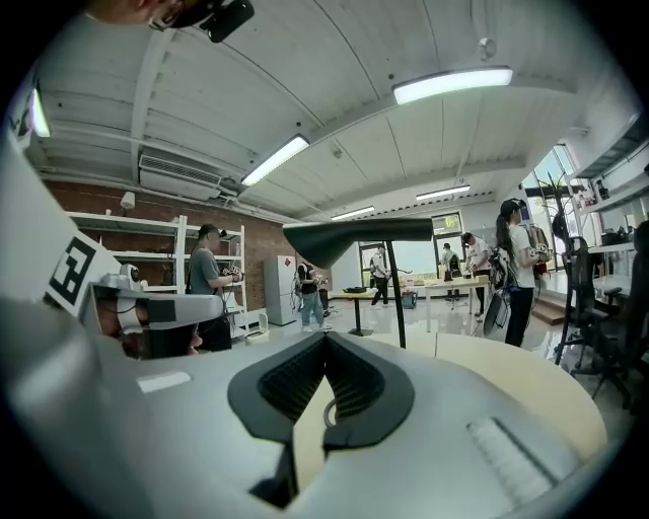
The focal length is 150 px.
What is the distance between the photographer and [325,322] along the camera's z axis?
272.9 centimetres

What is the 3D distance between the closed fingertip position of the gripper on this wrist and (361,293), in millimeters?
2163

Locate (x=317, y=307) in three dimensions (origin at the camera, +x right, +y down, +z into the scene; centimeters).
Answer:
(-16.2, 84.0, 251.7)

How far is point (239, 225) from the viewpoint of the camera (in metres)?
2.770

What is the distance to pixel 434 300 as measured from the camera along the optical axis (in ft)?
10.750

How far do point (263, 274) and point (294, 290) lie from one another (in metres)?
0.759

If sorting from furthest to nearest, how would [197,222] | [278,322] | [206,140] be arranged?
[278,322]
[197,222]
[206,140]

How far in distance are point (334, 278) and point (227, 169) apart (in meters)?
4.000

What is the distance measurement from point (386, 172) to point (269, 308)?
11.061 feet

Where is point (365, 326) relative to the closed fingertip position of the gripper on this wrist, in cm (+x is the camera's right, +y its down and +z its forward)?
(66.0, 113.0, 235.4)

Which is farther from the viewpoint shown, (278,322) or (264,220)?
(264,220)

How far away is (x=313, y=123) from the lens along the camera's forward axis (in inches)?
53.39

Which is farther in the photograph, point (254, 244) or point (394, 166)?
point (254, 244)

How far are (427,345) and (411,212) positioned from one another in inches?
165.02

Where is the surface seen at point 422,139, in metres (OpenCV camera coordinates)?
(1.258, -1.579, 1.535)

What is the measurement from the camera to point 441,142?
1.518 meters

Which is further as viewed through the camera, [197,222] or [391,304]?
[391,304]

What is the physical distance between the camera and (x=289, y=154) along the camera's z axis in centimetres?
142.7

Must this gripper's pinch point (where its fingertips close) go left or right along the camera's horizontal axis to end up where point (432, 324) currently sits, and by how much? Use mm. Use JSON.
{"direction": "right", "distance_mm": 1688}

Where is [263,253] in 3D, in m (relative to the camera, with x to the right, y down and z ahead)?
(-1.376, -0.090, 3.130)

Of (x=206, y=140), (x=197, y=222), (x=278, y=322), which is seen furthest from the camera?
(x=278, y=322)

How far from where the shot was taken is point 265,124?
50.11 inches

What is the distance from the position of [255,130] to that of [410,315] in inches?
149.46

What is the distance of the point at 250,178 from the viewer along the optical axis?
172.2 centimetres

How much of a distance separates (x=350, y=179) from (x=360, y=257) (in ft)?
8.255

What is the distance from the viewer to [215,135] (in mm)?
1234

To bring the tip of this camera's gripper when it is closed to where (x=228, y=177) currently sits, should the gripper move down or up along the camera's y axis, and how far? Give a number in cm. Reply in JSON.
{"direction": "up", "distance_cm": 108.9}
